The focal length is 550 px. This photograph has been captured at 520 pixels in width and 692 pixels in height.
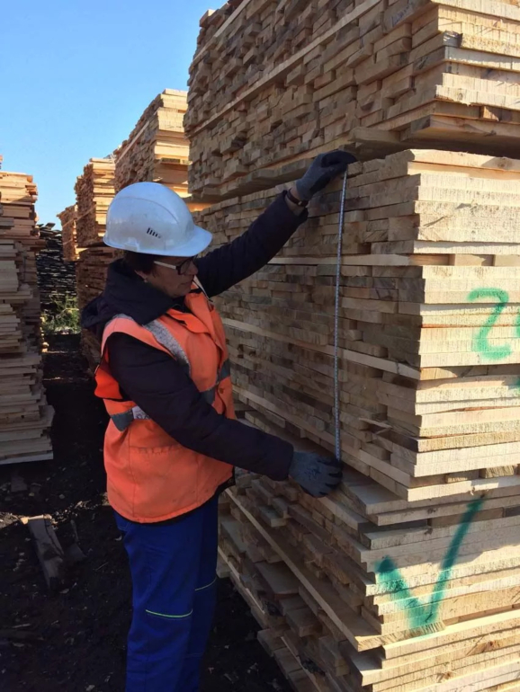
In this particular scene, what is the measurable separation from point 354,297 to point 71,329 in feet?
58.3

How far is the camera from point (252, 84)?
335 centimetres

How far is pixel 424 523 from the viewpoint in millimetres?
2346

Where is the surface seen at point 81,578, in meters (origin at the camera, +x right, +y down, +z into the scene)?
(-1.46, 1.91, 4.49)

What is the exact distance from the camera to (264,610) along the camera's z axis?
3.44m

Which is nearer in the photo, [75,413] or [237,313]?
[237,313]

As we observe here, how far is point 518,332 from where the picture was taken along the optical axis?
6.92 feet

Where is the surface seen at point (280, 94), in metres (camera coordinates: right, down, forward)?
(0.11, -1.40, 3.05)

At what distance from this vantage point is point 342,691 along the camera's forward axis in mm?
2578

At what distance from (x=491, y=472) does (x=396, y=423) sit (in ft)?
1.55

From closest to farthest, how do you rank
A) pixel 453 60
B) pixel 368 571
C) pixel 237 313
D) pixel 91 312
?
pixel 453 60
pixel 368 571
pixel 91 312
pixel 237 313

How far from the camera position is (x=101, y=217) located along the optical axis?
384 inches

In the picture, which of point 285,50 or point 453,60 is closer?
point 453,60

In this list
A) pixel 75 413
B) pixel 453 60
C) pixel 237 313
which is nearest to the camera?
pixel 453 60

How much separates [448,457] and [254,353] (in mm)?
1609

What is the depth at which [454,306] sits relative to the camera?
1995 mm

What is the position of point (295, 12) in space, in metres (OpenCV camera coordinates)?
(0.18, -1.73, 2.84)

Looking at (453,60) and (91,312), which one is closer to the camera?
(453,60)

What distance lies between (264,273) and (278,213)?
0.60m

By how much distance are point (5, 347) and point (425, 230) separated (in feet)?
18.3

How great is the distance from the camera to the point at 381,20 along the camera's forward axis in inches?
84.8

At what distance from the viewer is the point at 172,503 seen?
2.58 meters

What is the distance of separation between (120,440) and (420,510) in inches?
55.2
